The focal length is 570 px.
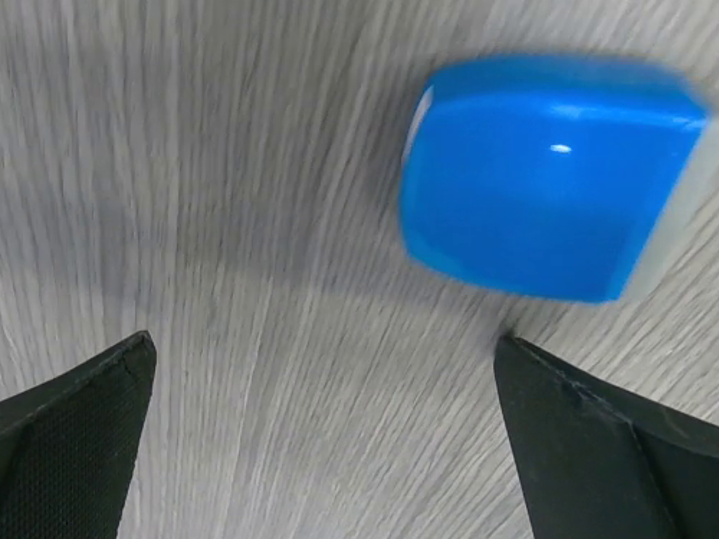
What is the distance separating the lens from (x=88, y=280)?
152mm

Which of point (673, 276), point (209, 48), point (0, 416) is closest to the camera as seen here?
point (0, 416)

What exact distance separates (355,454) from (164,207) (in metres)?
0.107

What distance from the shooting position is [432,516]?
21.2 cm

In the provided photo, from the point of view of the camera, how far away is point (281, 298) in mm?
149

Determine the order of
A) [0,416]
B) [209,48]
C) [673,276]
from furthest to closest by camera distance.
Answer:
[673,276], [209,48], [0,416]

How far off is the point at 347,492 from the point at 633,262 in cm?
14.3

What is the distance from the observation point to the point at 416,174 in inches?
3.89

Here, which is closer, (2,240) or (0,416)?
(0,416)

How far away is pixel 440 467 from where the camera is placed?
19.1 centimetres

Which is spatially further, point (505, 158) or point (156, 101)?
point (156, 101)

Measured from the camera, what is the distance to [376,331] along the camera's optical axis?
6.00 inches

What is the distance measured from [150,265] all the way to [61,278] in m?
0.028

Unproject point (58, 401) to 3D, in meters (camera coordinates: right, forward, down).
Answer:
(-0.052, 0.095, 0.023)

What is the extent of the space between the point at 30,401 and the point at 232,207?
0.059 metres

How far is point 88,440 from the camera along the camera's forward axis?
0.104 m

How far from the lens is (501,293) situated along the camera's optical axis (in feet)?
0.459

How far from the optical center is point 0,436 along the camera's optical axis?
0.079 m

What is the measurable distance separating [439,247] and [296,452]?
0.376 feet

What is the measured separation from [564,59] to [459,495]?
0.507 ft

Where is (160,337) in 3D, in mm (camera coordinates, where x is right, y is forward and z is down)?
(-58, 163, 20)

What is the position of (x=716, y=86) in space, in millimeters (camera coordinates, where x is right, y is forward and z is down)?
(65, 104, -33)

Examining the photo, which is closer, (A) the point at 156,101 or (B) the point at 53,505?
(B) the point at 53,505
